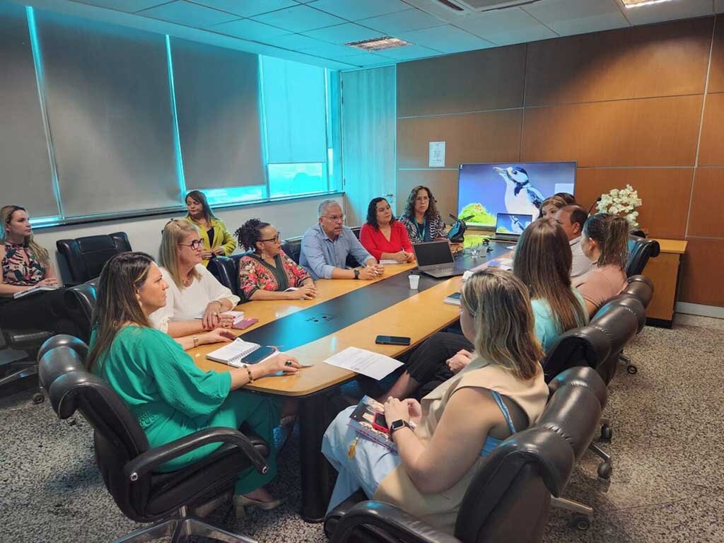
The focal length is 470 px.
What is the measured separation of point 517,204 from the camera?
17.5ft

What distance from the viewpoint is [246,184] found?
596 cm

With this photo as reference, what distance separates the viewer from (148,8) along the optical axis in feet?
12.5

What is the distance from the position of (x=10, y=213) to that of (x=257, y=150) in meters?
3.08

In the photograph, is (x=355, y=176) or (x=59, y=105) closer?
(x=59, y=105)

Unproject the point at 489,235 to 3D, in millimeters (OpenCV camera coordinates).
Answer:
(1486, -416, 5445)

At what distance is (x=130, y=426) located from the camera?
1469 mm

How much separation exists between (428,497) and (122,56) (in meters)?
4.94

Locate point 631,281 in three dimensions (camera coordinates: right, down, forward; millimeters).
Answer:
(1492, 57, 2588)

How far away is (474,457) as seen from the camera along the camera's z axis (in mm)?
1211

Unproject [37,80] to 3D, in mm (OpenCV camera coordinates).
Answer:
(-2791, -1647, 4027)

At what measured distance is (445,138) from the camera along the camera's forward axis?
19.3 ft

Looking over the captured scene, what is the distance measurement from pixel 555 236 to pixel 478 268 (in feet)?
5.26

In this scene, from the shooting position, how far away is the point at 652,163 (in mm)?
4648

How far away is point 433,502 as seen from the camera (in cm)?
130

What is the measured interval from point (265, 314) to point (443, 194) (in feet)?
13.0

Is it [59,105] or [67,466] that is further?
[59,105]

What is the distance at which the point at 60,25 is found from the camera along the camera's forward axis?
13.5 feet

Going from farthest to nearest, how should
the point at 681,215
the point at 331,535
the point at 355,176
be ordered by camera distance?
the point at 355,176, the point at 681,215, the point at 331,535

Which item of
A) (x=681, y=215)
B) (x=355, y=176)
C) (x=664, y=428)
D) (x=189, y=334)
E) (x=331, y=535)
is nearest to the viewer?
(x=331, y=535)

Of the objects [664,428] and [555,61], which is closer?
[664,428]

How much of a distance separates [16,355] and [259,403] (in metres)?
3.08

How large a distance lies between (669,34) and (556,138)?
1.31 m
